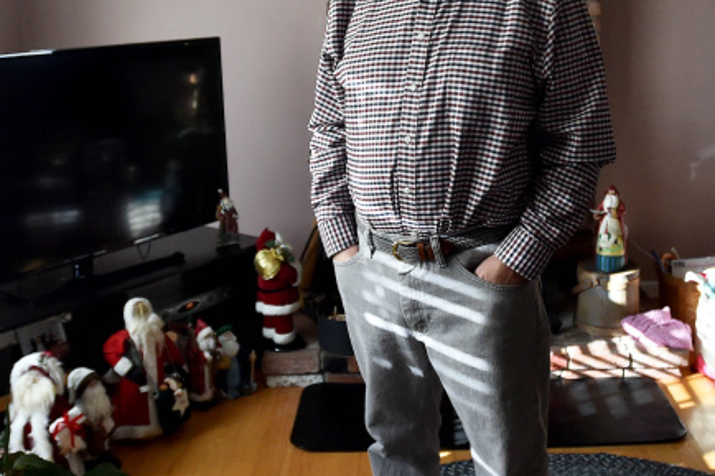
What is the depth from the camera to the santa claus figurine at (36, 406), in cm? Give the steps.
Edge pixels: (46, 352), (41, 459)
True size across the line of sight ≈ 27.8 cm
Size in pixels = √((46 − 41)² + (459 − 352)²) = 107 px
Focal length ≈ 980 px
Depth = focal length × true size / size in pixels = 980 × 27.8 / 107 = 254.6 cm
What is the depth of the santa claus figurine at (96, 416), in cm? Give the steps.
Edge pixels: (79, 367), (107, 452)
True size across the line of sight ≈ 24.3 cm
Size in pixels = √((107 − 79)² + (452 − 367)²) = 89 px
Depth = focal length × true size / size in pixels = 980 × 24.3 / 89 = 267.6 cm
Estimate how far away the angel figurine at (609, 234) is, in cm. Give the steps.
Edge pixels: (611, 187), (611, 272)
True size across the line of sight ≈ 30.6 cm
Size in pixels = 272 − 187 = 85 px
Depth = focal length × true size / size in pixels = 980 × 30.6 / 85 = 352.8 cm
